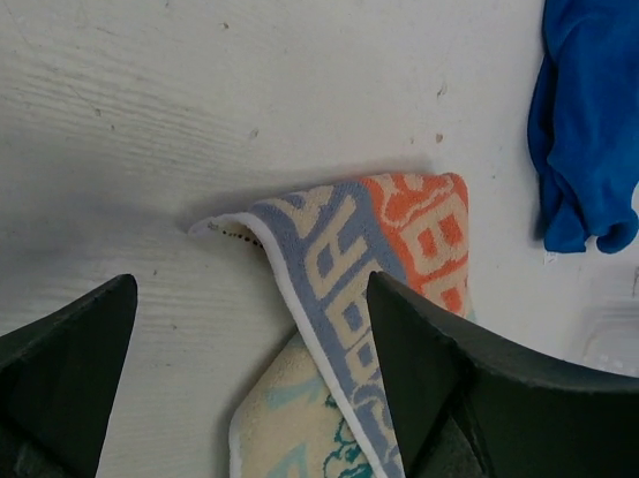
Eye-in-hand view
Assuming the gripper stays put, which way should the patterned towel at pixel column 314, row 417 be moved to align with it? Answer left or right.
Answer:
left
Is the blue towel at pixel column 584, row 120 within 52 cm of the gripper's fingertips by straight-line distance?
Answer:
Yes.
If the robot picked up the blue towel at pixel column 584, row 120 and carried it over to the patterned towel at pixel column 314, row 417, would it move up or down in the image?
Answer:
down
